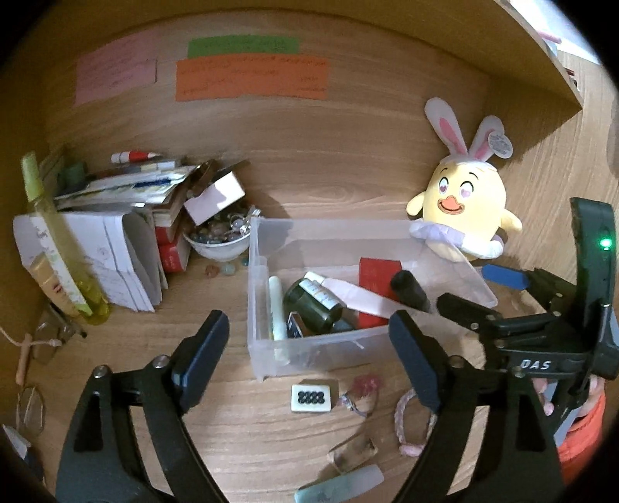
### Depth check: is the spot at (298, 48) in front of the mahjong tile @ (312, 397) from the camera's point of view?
No

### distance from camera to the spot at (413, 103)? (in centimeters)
~30.7 centimeters

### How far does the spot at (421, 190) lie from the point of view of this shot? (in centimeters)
~41.9 centimeters

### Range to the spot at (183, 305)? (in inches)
~10.1 inches

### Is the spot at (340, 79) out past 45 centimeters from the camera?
No

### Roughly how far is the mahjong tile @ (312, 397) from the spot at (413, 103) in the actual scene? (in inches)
~16.6 inches

